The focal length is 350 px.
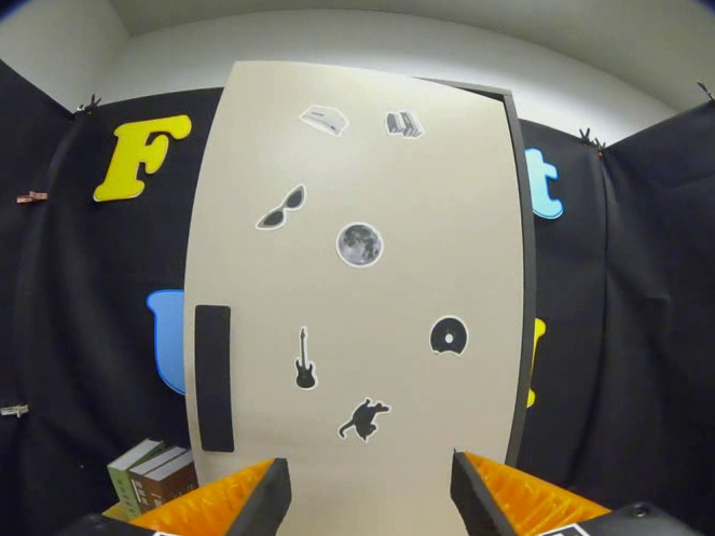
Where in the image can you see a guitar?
(302, 363)

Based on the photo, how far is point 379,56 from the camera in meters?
1.079

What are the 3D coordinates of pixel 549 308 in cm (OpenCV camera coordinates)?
(61.9, 13.5, 101.7)

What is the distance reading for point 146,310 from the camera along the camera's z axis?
741mm

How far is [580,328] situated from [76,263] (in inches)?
60.88

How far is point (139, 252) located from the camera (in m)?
0.758

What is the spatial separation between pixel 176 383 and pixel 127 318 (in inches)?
8.71

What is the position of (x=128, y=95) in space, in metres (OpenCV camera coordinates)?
(-0.780, -0.720, 0.886)

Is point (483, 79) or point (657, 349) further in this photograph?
point (483, 79)

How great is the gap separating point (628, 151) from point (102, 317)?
5.672 ft

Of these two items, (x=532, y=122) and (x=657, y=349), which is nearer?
(x=657, y=349)

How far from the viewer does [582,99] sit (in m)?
1.185

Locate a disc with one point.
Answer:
(449,335)

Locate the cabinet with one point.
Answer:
(522,268)

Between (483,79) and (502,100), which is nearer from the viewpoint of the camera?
(502,100)

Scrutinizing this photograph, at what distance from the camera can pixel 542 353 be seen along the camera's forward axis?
996mm

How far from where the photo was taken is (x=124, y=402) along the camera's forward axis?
683mm

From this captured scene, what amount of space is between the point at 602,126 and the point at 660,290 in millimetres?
886

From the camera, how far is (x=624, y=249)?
3.181ft

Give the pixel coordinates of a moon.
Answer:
(360, 244)

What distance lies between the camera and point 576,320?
1.014 m
